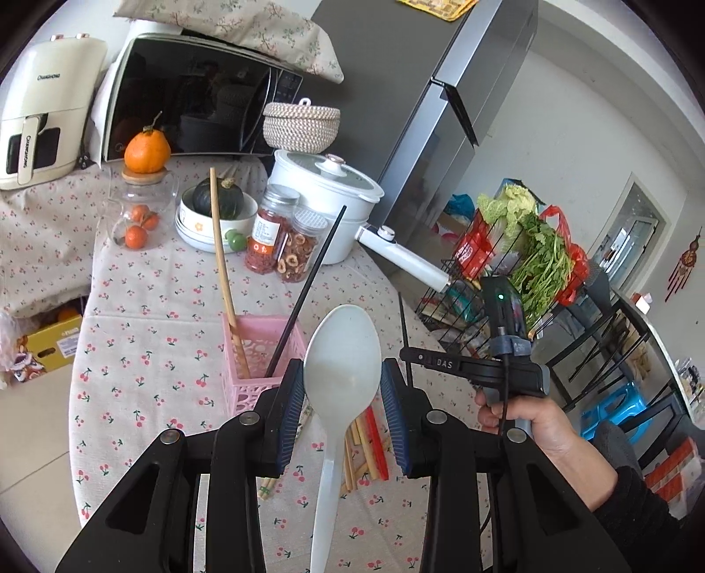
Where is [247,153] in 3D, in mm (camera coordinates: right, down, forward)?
(-247, -366, 586)

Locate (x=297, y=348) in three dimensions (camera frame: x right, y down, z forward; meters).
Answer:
(-0.047, 0.050, 0.261)

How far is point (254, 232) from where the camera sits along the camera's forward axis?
423mm

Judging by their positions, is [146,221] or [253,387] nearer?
[253,387]

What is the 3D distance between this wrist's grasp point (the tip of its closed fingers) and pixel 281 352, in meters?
0.148

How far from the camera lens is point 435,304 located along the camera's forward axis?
725 millimetres

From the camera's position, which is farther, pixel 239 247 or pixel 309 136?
pixel 309 136

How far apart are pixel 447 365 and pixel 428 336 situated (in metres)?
0.308

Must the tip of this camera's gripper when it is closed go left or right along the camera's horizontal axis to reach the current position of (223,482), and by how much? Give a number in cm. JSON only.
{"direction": "left", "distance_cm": 2.9}

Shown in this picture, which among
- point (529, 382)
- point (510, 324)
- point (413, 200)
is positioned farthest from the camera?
point (413, 200)

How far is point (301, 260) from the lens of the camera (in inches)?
18.19

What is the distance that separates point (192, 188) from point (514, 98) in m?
3.389

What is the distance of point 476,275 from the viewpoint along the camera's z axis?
1.890 feet

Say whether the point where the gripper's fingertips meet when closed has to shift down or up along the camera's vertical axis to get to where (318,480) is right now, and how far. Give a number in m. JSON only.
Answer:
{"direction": "down", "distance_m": 0.159}

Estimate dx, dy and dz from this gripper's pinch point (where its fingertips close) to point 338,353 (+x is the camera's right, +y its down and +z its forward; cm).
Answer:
(-0.3, -0.6, 0.8)

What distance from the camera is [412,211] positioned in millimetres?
931

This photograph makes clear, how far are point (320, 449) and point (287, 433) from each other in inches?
8.97

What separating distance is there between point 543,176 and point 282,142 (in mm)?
3061

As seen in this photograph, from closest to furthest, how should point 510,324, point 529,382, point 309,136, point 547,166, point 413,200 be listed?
1. point 529,382
2. point 510,324
3. point 309,136
4. point 413,200
5. point 547,166

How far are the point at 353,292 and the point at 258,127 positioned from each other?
468 mm

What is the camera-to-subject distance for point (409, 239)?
119.8cm

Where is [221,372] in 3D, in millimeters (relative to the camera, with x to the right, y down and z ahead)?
(-147, 89, 291)

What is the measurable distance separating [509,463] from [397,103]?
808mm

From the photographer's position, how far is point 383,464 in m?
0.269

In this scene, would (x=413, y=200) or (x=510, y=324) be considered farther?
(x=413, y=200)

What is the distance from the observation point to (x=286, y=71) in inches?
18.59

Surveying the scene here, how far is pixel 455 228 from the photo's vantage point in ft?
8.407
